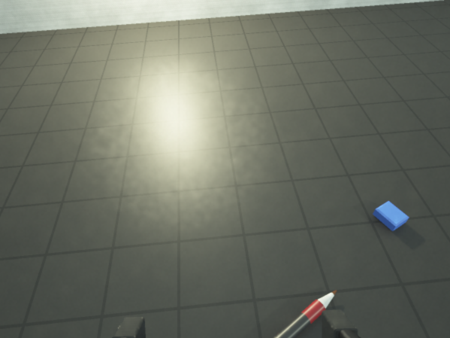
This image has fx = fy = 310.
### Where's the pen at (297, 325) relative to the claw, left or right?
Right

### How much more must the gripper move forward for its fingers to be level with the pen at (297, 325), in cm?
9 cm

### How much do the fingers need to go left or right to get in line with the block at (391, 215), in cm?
Right by 15 cm

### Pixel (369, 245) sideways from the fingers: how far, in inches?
Right by 5 in

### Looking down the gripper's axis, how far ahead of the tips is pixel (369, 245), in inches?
6 in

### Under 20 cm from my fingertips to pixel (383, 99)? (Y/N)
N

